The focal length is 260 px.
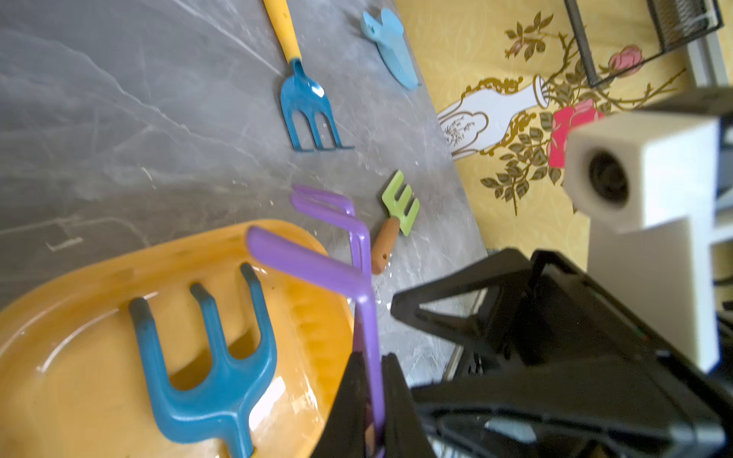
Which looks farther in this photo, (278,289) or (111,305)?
(278,289)

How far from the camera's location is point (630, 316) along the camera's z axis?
108mm

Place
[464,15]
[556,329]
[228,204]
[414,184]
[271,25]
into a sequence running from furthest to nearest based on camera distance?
[464,15] > [414,184] > [271,25] > [228,204] > [556,329]

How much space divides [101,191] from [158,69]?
0.329 feet

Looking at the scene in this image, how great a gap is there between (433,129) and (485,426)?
55.0 cm

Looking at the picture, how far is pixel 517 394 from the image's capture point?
87 mm

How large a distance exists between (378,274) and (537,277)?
0.18m

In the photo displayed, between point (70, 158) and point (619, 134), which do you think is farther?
point (70, 158)

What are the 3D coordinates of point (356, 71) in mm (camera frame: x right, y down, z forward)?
(-18, -221, 401)

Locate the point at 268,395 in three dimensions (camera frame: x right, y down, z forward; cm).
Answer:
(-7.7, 12.5, 19.7)

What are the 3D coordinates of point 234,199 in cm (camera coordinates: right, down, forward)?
(-11.3, -1.8, 21.7)

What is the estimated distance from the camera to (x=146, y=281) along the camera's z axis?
0.16 meters

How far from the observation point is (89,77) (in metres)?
0.17

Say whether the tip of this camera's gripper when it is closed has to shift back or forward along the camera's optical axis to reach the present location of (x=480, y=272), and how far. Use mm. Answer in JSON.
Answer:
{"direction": "forward", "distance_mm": 46}

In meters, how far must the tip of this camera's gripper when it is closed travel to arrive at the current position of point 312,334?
0.14

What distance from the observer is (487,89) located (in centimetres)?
59.4

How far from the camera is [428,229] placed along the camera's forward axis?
17.61 inches

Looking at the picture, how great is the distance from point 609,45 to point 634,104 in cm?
11.2

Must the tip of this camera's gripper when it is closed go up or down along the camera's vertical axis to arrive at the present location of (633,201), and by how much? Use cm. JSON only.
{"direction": "up", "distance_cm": 5.6}

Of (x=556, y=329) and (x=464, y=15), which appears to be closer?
(x=556, y=329)

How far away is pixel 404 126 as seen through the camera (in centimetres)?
47.1

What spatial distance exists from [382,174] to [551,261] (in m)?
0.27

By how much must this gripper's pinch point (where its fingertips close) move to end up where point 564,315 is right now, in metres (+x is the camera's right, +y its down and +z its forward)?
(0.093, -0.009, 0.025)

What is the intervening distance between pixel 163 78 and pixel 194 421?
0.743 ft

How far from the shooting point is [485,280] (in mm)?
138

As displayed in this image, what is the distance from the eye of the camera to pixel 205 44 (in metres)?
0.23

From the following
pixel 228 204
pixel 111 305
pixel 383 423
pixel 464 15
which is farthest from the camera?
pixel 464 15
